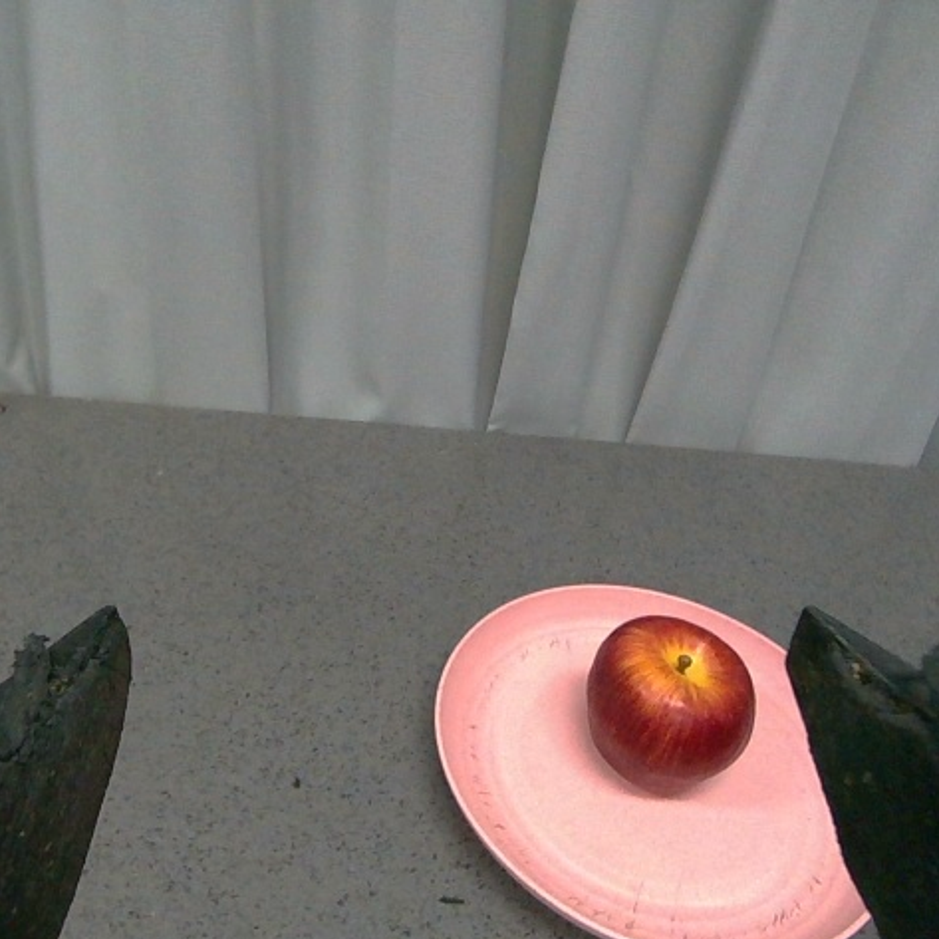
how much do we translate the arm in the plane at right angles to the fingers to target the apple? 5.0 inches right, 8.0 inches down
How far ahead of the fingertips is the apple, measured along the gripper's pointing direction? Roughly 7.8 inches
